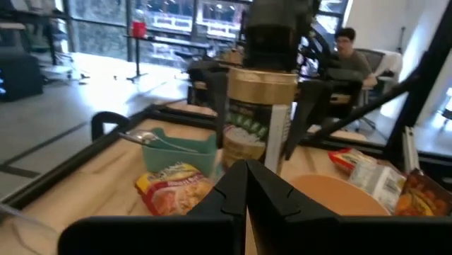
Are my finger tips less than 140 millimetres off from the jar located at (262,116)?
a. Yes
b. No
a. Yes
